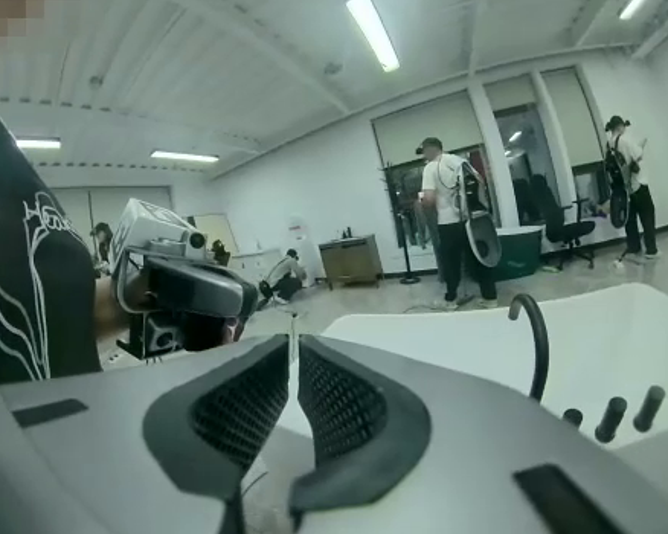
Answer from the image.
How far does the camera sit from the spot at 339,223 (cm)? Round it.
I'd say 360 cm.
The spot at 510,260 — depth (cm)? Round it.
The depth is 229 cm.
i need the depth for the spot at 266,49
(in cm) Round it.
Estimated at 129 cm.
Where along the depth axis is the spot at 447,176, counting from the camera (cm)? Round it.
186 cm, roughly.
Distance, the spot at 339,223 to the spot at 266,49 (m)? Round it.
My estimate is 2.61 m.
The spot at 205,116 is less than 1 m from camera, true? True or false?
False.
